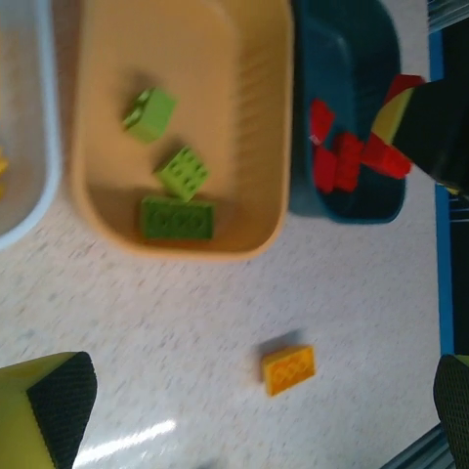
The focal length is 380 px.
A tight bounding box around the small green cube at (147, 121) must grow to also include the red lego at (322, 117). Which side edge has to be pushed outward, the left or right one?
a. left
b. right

b

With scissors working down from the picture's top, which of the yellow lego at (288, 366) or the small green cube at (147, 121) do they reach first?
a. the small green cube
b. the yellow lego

a

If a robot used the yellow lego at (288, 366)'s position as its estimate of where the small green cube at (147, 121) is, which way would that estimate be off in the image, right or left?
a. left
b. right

b

